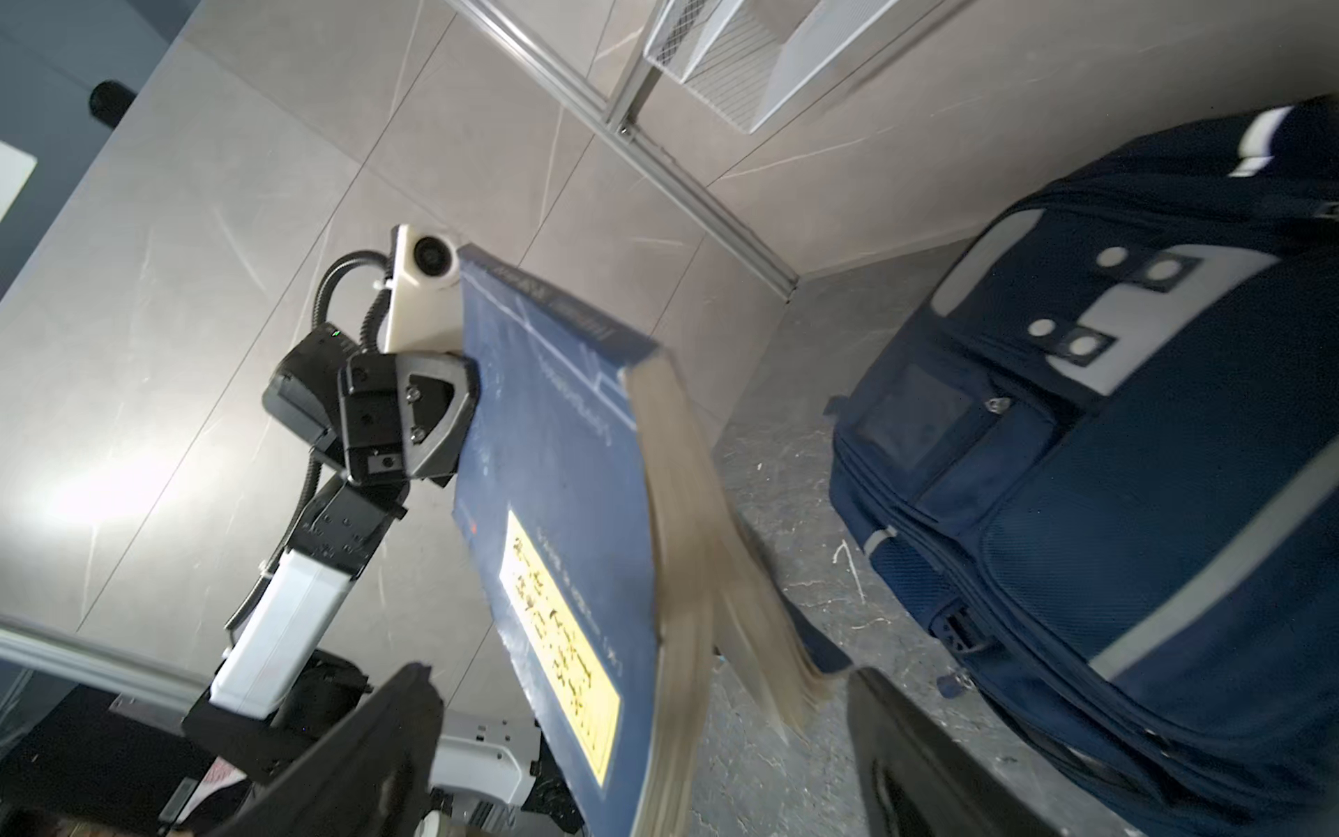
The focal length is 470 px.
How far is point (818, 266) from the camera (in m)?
0.811
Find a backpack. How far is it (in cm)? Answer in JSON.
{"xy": [1085, 437], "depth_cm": 28.7}
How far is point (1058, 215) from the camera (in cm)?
38.5
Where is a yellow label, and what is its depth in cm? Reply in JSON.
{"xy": [579, 681], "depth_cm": 12.6}
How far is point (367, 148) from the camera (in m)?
0.679
